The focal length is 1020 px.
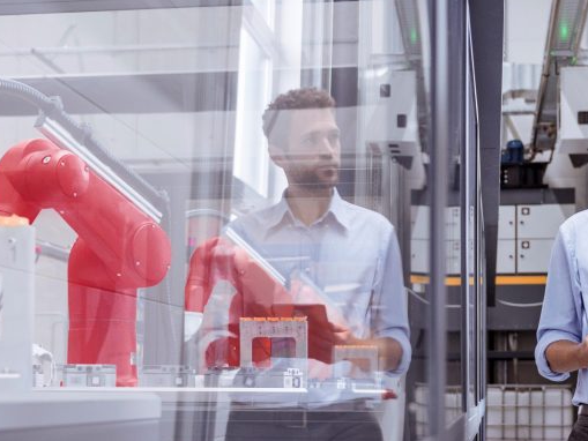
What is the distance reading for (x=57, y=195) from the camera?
0.51 m

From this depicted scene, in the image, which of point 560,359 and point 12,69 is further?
point 560,359

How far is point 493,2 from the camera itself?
6.53 ft

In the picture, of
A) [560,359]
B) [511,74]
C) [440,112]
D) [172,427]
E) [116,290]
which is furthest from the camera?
[511,74]

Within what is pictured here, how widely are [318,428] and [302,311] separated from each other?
0.07 m

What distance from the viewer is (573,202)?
974 centimetres

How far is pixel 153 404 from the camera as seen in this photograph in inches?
15.4

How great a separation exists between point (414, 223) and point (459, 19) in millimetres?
600

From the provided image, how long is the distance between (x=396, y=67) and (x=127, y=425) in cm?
62

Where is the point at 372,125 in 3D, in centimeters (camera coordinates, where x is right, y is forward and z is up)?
(7, 84, 8)

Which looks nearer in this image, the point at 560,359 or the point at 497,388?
the point at 560,359

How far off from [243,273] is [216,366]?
7 centimetres

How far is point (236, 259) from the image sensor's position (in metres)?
0.59

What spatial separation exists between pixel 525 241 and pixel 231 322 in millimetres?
9094

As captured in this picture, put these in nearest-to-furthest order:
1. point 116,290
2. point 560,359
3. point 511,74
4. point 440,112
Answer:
point 116,290 < point 440,112 < point 560,359 < point 511,74

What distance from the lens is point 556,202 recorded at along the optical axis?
9697mm

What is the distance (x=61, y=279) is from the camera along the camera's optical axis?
48 cm

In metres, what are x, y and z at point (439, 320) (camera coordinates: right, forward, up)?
(0.14, 1.00, -0.10)

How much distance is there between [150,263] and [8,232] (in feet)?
0.56

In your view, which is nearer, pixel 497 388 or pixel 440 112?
pixel 440 112

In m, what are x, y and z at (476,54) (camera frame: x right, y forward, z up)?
(0.42, 2.35, 0.38)

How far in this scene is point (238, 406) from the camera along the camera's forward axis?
0.55 metres

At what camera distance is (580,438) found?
2.23 metres
